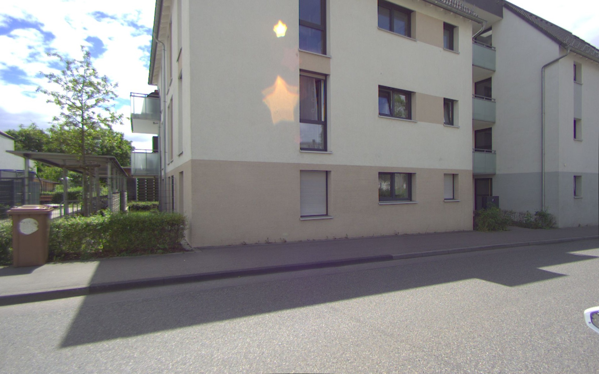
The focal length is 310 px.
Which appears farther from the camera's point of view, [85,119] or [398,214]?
[398,214]

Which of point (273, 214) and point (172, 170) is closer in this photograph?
point (273, 214)

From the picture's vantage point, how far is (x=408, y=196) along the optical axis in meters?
11.3

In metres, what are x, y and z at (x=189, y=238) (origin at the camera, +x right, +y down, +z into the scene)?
(-2.74, 1.16, 7.52)

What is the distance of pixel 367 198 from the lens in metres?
10.2

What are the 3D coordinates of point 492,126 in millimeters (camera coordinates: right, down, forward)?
(10991, -3492, 17694)

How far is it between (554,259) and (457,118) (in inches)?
259

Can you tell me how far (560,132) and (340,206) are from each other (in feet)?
44.3

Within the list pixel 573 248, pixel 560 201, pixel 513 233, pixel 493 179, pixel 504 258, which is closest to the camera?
pixel 504 258

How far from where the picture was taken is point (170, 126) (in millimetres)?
11798

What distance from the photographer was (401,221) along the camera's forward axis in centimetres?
1089

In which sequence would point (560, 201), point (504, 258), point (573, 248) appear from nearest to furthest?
point (504, 258)
point (573, 248)
point (560, 201)

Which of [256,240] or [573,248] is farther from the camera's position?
[573,248]

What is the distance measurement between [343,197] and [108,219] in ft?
20.5

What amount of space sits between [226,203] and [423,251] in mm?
5210

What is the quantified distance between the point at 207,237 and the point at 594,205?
835 inches

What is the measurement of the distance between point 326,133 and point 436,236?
15.7ft

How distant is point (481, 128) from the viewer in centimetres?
1861

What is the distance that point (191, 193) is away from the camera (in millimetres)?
7513

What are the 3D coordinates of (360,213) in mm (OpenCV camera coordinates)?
(1926, 749, 10052)

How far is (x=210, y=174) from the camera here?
7.73m

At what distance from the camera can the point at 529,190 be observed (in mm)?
16097

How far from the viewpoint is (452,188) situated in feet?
40.9
